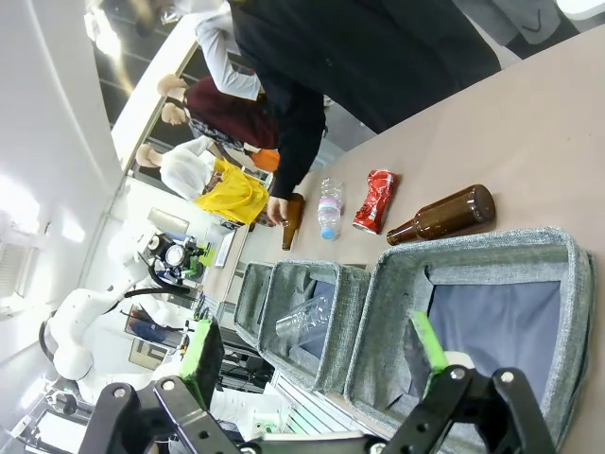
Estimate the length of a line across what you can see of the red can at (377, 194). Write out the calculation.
Physical size ≈ 12.3 cm
Endpoints: (366, 230), (386, 170)
Size in the image = √((386 − 366)² + (230 − 170)²) = 63 px
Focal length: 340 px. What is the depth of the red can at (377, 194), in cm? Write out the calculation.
Depth = focal length × physical size ÷ size in the image = 340 × 12.3 ÷ 63 = 66.4 cm
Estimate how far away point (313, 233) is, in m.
0.94
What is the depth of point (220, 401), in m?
0.94
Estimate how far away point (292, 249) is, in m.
1.05
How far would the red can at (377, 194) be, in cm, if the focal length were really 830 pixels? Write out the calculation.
Depth = focal length × physical size ÷ size in the image = 830 × 12.3 ÷ 63 = 162.0 cm
